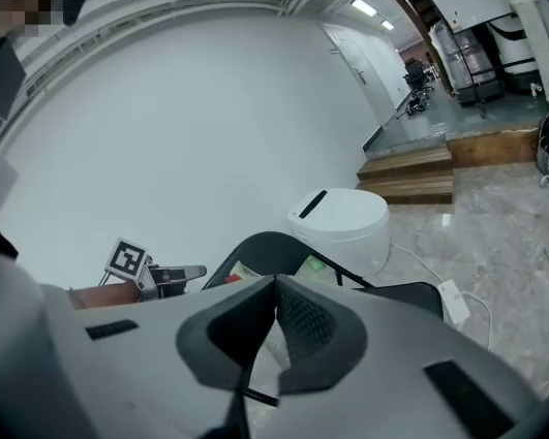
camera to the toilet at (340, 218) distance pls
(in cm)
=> Approx. 82.6 cm.
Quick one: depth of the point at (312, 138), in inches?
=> Approx. 55.2 in.
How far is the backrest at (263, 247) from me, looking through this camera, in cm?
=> Approx. 46.8 cm.
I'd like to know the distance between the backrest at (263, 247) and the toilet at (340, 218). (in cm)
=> Approx. 54.1 cm.
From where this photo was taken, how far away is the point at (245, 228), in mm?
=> Approx. 1186 mm.
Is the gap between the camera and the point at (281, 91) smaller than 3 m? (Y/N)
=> Y.
